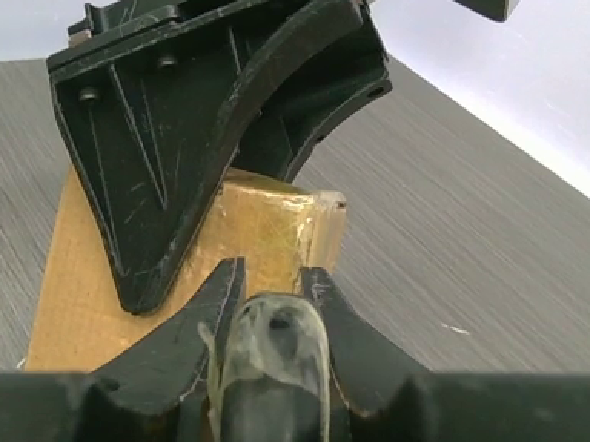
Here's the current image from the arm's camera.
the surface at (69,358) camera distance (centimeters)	20.4
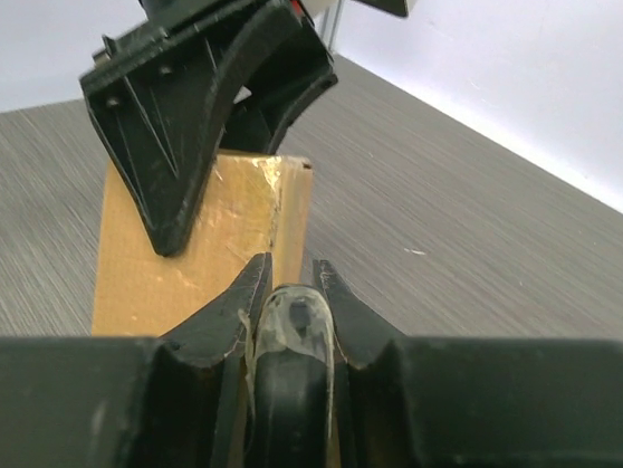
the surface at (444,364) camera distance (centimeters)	3.4
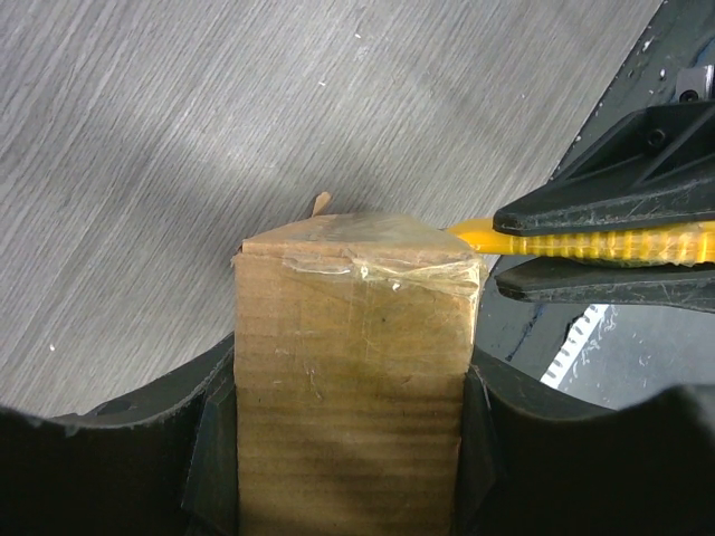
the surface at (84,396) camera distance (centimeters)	23.9
